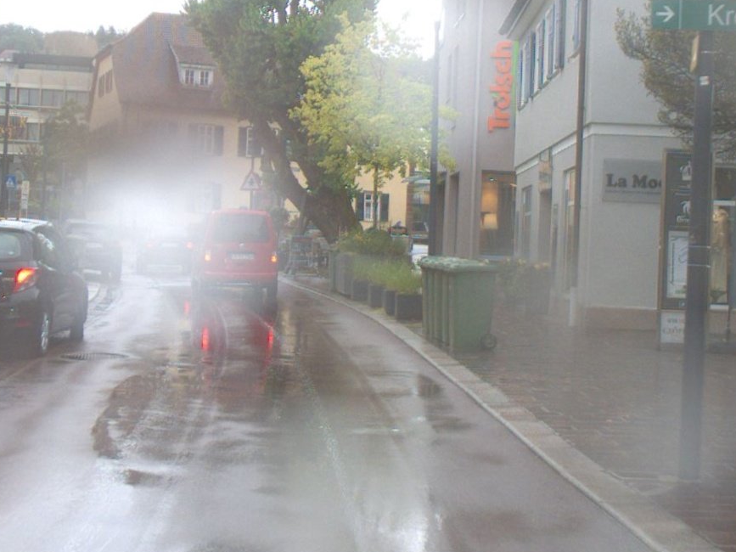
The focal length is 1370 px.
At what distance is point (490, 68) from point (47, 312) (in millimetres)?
24507

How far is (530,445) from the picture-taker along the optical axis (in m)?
9.94

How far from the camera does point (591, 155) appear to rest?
22027mm

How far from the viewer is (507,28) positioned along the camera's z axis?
3264 cm

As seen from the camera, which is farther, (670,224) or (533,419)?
(670,224)

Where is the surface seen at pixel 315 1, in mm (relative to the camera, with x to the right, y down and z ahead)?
(-1644, -8239, 42899)

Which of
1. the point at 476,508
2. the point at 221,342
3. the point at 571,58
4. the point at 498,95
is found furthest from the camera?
the point at 498,95

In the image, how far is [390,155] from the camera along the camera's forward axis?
2974cm

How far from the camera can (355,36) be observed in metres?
30.3

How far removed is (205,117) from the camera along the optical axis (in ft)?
249

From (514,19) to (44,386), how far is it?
20.7m

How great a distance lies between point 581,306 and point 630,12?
4496mm

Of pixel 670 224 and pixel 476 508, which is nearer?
pixel 476 508

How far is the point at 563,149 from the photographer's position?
2526cm

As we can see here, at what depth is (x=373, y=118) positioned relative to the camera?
96.8 feet

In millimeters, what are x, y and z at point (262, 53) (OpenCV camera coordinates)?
(-2901, -5842, 37440)

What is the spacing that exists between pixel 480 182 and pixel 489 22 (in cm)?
427

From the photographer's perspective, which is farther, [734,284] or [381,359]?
[734,284]

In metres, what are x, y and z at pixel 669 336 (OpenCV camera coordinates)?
(4.03, 0.77, 18.60)

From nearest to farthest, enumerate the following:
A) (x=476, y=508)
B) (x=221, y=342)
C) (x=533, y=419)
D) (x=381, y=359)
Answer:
(x=476, y=508)
(x=533, y=419)
(x=381, y=359)
(x=221, y=342)

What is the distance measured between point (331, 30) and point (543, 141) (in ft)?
35.2

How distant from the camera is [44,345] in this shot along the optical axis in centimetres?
1547

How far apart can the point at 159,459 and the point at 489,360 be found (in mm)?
9014
